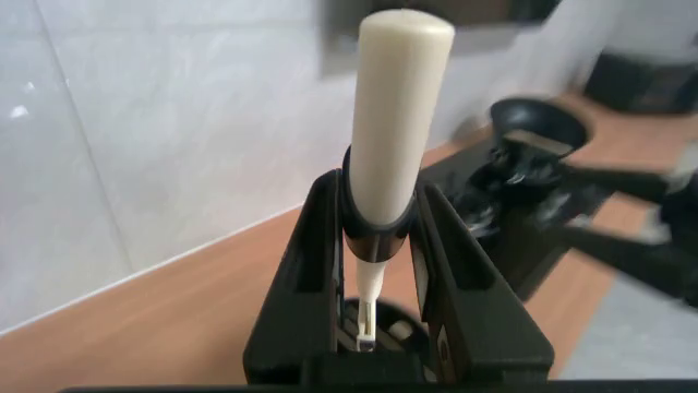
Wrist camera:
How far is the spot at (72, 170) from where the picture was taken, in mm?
It's roughly 443 mm from the lens.
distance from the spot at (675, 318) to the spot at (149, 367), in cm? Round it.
194 cm or so.
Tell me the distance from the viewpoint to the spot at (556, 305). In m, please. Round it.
0.64 m, roughly.
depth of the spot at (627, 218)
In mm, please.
Somewhere near 922 mm.
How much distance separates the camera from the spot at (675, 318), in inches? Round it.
The spot at (675, 318) sits about 58 in away.
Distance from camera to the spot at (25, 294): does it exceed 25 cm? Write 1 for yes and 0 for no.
1
